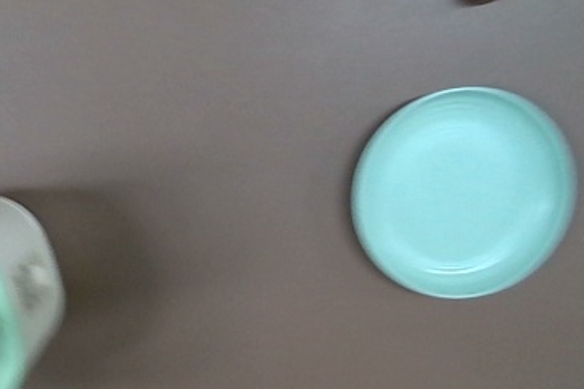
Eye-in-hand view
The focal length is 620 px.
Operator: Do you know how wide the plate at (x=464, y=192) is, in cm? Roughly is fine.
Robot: It measures about 21 centimetres.
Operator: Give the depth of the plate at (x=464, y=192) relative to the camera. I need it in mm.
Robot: It's about 581 millimetres away.
